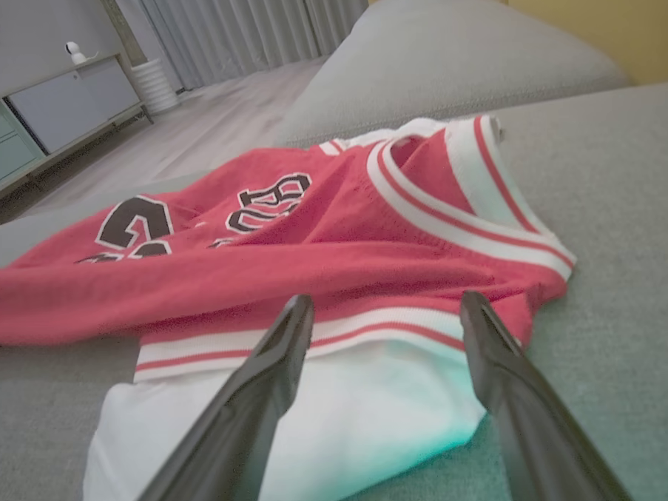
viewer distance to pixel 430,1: 4.4 ft
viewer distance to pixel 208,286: 0.6 ft
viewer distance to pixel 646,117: 0.8 ft
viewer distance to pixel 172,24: 11.7 ft
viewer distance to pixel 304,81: 9.0 ft
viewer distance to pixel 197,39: 11.8 ft
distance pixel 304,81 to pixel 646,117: 9.1 ft
